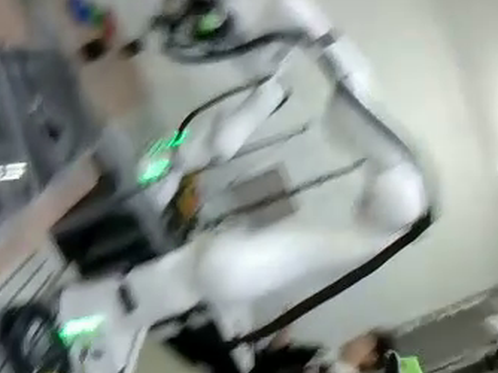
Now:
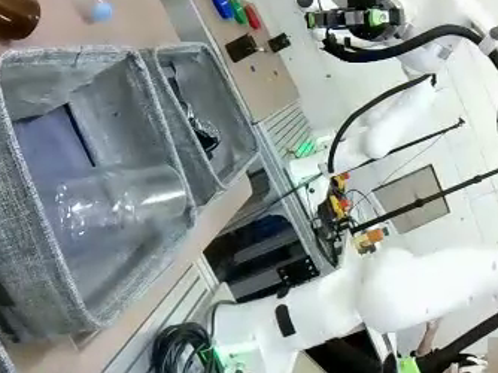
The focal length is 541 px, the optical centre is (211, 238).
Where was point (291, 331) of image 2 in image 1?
[133, 308]
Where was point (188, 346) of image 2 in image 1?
[35, 323]
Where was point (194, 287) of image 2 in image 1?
[41, 269]
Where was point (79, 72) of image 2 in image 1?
out of view
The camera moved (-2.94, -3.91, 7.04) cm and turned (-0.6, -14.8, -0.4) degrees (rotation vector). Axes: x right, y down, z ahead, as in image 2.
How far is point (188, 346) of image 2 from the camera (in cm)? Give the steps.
Same point in image 1: (35, 323)
Lens distortion: too large to triangulate
Depth by eye ~ 88.9 cm
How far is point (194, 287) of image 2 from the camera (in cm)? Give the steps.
Same point in image 1: (41, 269)
Lens distortion: too large to triangulate
Depth by eye ~ 102.3 cm
